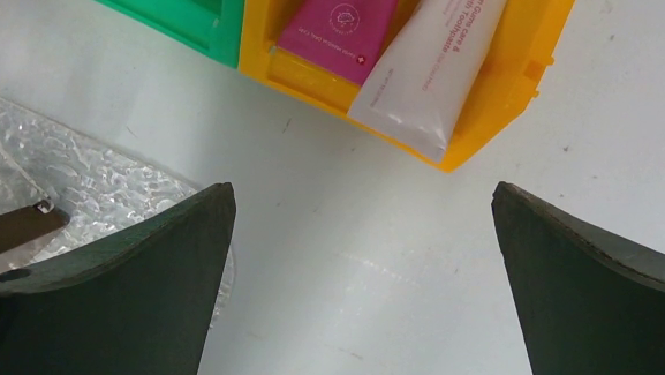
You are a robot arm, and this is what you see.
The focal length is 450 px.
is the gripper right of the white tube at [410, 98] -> nope
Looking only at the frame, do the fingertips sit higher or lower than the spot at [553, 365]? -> In the frame, the fingertips appear higher than the spot at [553, 365].
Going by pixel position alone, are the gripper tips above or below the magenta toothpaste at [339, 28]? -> The gripper tips appear below the magenta toothpaste at [339, 28] in the picture.
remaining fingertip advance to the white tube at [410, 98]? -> About 2.4 inches along the axis.
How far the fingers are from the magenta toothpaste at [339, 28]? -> About 3.5 inches from the magenta toothpaste at [339, 28].
